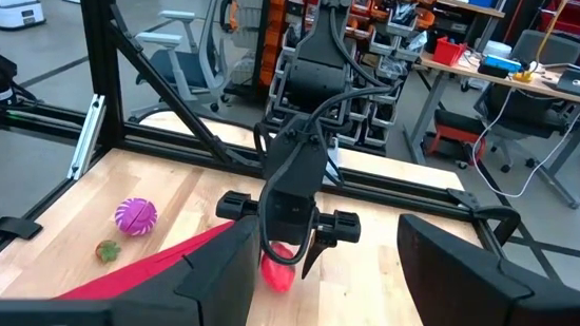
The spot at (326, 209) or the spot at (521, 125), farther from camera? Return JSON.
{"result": "spot at (521, 125)"}
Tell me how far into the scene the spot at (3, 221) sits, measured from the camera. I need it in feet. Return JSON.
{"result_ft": 1.5}
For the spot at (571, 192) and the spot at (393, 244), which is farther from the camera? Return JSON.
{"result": "spot at (571, 192)"}
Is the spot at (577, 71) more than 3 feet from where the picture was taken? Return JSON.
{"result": true}
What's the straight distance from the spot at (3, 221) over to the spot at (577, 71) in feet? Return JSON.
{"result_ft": 8.7}
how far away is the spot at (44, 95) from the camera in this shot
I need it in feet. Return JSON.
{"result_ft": 8.0}
